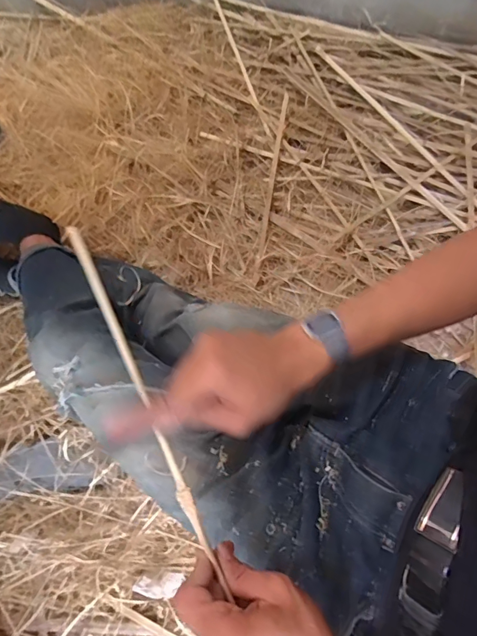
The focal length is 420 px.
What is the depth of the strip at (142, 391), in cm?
34.7
